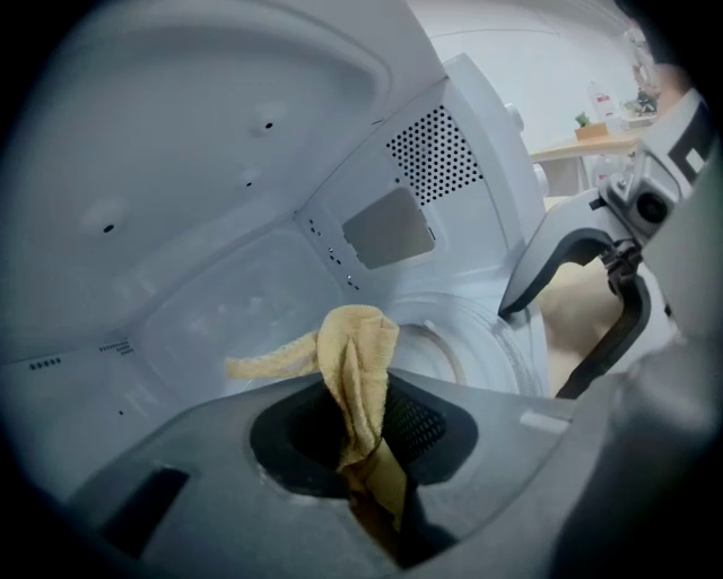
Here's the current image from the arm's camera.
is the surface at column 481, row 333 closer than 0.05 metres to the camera Nope
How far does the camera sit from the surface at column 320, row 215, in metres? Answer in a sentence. Looking through the camera, the surface at column 320, row 215 is about 0.219 metres away.
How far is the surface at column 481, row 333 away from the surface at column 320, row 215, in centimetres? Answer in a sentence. The distance of the surface at column 481, row 333 from the surface at column 320, row 215 is about 22.5 centimetres.
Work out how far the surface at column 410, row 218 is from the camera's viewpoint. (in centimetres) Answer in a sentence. From the lens, the surface at column 410, row 218 is about 15.7 centimetres away.
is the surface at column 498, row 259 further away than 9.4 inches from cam Nope
